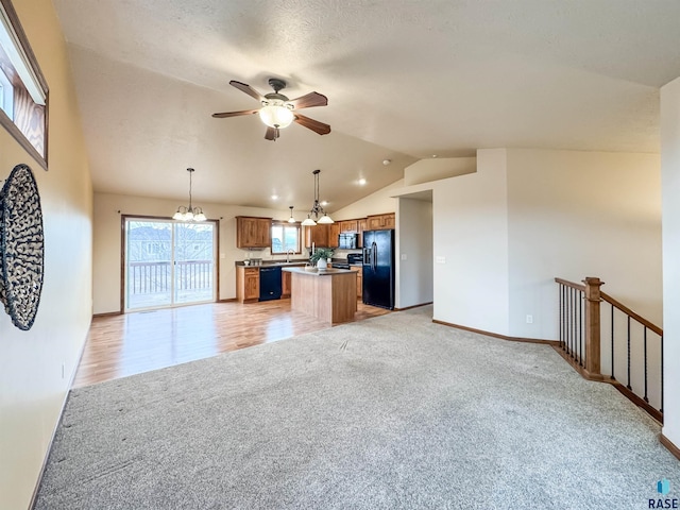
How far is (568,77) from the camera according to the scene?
2354 mm

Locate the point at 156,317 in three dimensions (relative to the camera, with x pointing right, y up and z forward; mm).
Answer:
(-3771, -1279, 5914)

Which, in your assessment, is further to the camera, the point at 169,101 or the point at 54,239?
the point at 169,101

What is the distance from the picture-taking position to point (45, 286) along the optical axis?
1856mm

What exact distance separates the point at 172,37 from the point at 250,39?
63 centimetres

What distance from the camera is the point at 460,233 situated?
16.1 ft

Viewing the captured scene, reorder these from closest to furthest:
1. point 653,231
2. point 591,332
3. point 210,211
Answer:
point 591,332
point 653,231
point 210,211

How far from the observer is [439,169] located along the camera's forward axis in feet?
18.6

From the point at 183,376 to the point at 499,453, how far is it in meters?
3.03

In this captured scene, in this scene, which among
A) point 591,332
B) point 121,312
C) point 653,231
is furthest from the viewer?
point 121,312

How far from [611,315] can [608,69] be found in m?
2.97

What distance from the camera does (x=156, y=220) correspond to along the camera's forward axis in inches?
263

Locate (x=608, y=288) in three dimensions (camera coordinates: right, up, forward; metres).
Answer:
(3.72, -0.46, 3.99)

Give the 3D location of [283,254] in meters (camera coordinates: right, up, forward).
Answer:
(-1.71, 0.02, 8.66)

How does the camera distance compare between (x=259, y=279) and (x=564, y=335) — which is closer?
(x=564, y=335)

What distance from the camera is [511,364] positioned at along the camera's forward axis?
341 cm

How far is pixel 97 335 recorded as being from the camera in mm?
4664

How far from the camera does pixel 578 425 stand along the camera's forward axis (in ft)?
7.45

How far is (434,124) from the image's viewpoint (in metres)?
3.76

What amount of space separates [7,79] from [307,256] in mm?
7899

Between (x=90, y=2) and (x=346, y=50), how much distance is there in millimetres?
1806

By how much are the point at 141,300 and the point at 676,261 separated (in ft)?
27.5

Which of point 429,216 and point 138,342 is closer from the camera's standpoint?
point 138,342
